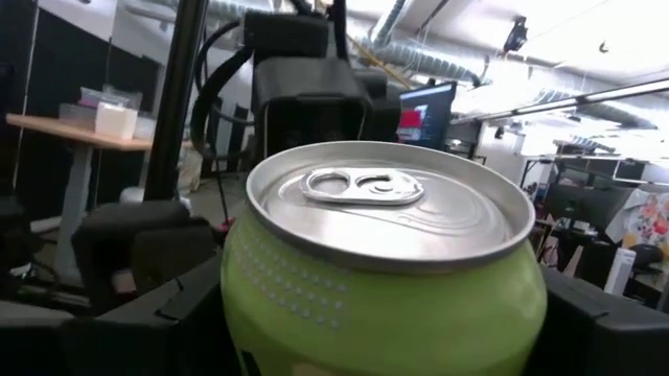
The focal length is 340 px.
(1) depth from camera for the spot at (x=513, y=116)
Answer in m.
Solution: 4.80 meters.
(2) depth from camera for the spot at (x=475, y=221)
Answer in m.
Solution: 0.07 meters.
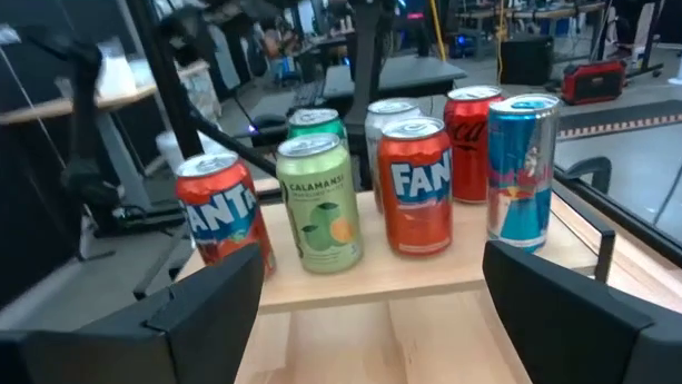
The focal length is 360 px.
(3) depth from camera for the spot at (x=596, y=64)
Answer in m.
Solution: 3.28 meters.
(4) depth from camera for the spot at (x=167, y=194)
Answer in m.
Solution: 2.90 meters.
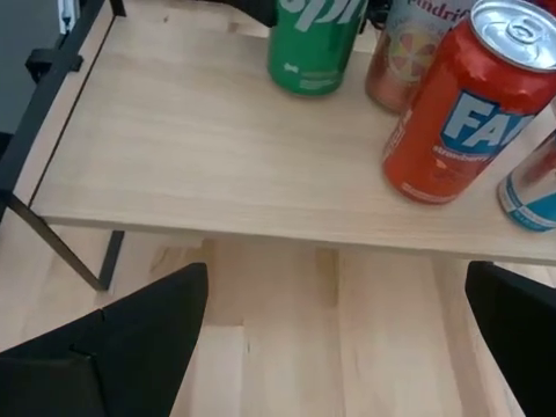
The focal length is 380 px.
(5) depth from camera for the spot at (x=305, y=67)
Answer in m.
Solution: 0.28 meters.
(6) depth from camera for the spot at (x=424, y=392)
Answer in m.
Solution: 0.34 meters.
